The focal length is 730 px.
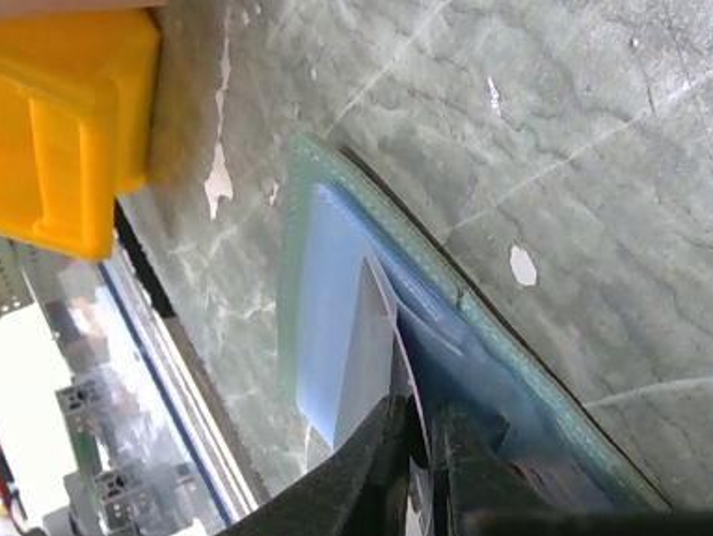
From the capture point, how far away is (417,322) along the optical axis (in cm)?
15.0

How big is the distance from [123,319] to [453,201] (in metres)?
0.371

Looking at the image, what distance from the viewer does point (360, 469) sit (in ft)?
0.334

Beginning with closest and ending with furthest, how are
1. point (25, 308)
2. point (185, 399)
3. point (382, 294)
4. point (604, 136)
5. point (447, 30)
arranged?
1. point (604, 136)
2. point (447, 30)
3. point (382, 294)
4. point (185, 399)
5. point (25, 308)

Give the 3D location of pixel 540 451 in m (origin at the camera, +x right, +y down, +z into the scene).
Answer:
(0.035, 0.035, 0.134)

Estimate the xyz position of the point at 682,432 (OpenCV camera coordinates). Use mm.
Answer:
(51, 26, 107)

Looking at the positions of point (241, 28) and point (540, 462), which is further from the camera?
point (241, 28)

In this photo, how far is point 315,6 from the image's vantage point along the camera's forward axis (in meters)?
0.168

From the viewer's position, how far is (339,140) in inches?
6.88

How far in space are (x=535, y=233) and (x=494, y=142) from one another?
1.7 cm

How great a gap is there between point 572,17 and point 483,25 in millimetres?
20

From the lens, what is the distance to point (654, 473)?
0.375ft

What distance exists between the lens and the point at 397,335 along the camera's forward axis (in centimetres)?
15.4

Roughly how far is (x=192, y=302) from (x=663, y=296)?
0.258 meters

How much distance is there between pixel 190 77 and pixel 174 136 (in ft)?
0.129

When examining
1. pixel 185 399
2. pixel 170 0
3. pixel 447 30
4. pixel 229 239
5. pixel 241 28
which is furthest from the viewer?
pixel 185 399

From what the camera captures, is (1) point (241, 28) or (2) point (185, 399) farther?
(2) point (185, 399)

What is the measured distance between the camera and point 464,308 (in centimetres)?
14.3

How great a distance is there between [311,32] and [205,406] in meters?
0.252

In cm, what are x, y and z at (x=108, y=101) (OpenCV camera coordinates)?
(-7.4, -5.0, 23.7)

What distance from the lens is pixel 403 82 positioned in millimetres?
147

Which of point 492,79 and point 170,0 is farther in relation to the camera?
point 170,0

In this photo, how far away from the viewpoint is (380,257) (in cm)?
15.8
